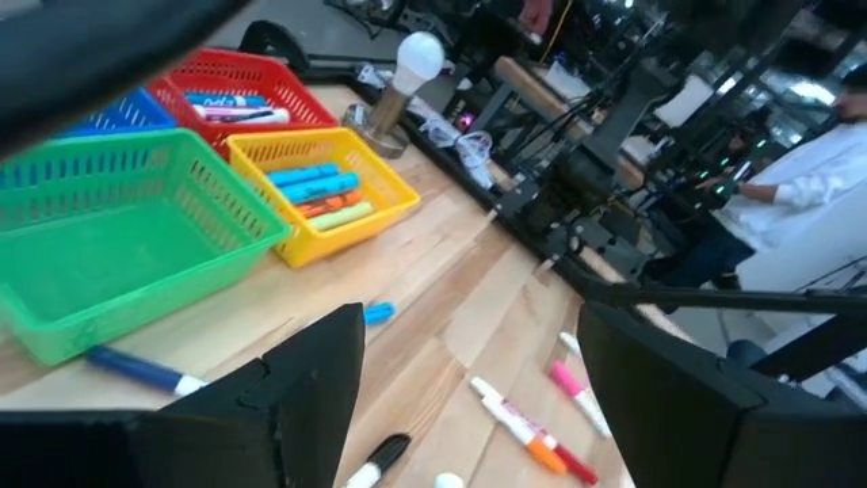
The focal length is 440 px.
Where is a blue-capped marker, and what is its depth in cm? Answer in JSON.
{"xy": [137, 368], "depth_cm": 23.3}
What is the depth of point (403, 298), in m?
0.410
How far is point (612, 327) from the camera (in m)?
0.091
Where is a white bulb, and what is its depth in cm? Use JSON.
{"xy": [420, 52], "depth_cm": 53.9}
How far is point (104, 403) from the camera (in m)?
0.221
